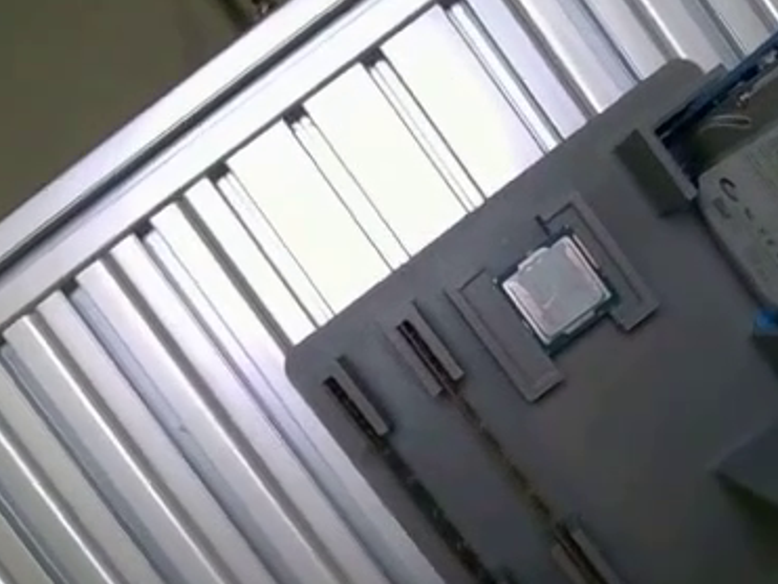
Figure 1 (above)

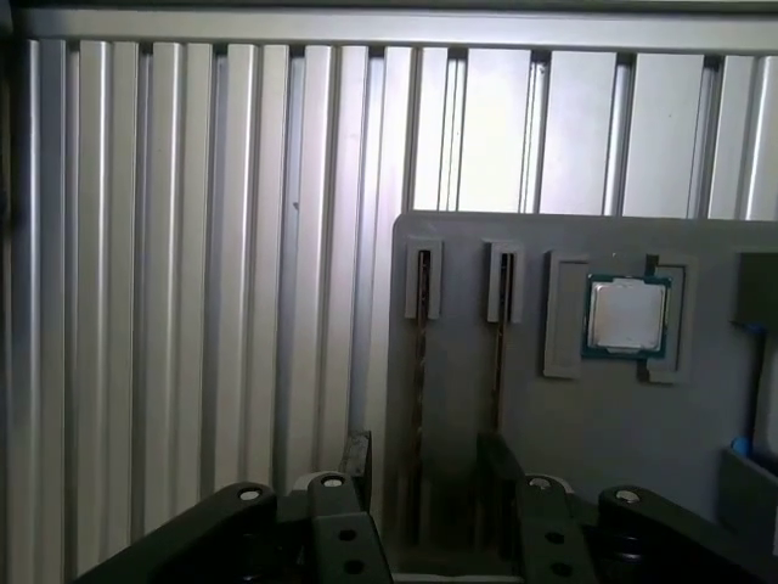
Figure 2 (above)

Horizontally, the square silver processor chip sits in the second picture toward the right.
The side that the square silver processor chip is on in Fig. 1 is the right.
